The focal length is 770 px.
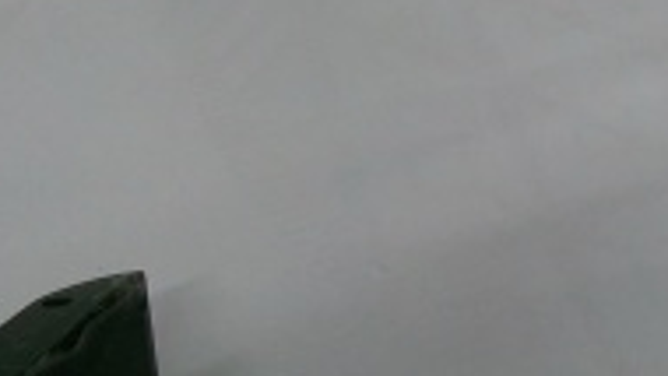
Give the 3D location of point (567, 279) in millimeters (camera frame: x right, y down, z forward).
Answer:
(35, 14, 110)

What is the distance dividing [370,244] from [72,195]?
0.049m

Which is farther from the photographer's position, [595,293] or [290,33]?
[290,33]

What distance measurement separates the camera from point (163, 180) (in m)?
0.129

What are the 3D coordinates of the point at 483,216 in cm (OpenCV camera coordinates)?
(2.3, 0.4, 11.7)

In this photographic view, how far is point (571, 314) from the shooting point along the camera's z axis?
107 millimetres

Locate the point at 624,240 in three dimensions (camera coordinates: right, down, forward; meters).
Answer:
(0.044, 0.008, 0.112)

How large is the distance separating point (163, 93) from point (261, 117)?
1.9 centimetres

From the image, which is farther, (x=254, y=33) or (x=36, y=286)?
(x=254, y=33)

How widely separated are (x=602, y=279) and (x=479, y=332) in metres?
0.020

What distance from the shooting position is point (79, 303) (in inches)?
3.26

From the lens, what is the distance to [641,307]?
105mm

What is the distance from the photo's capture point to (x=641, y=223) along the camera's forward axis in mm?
113

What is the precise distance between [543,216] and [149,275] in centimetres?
6.1

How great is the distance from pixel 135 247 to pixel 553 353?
0.066 meters

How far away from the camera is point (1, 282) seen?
12.2 centimetres

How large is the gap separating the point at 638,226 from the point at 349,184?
0.046 metres

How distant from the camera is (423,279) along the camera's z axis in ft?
0.370

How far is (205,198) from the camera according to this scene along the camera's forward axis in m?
0.126

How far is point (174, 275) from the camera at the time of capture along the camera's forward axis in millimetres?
119
